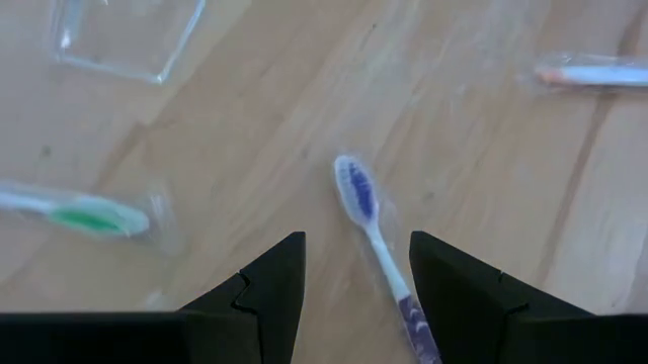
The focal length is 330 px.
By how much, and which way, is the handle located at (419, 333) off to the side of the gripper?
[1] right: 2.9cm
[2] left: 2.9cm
[1] right: 2.9cm
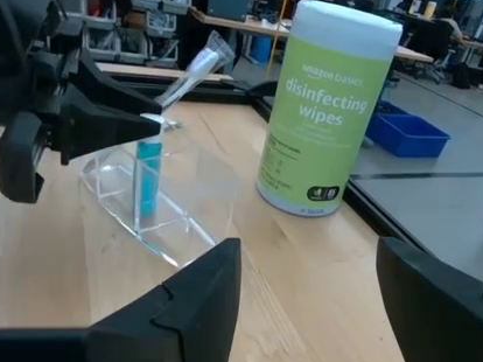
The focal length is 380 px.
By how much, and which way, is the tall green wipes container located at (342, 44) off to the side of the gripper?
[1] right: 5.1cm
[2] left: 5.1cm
[1] right: 5.1cm
